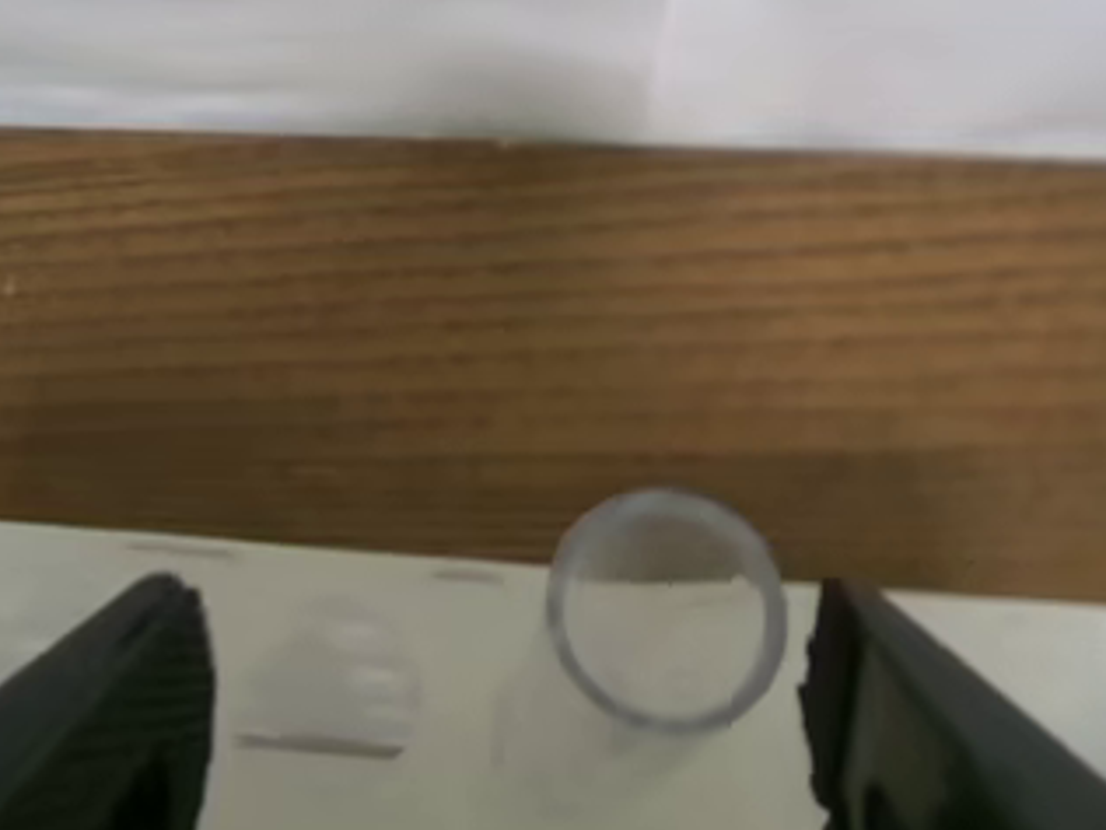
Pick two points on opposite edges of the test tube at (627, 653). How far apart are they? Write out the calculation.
True span ≈ 2.3 cm
Edge pixels: (544, 620), (754, 705)
Span in the image = √((754 - 544)² + (705 - 620)²) = 227 px
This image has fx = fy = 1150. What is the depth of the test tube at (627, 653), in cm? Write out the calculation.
Depth = focal length · true span / span in the image = 1150 · 2.3 / 227 = 11.7 cm
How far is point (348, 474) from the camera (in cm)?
22.8
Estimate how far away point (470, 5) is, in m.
0.244
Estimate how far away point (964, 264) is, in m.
0.260
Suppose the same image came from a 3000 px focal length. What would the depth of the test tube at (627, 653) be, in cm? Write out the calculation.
Depth = focal length · true span / span in the image = 3000 · 2.3 / 227 = 30.4 cm
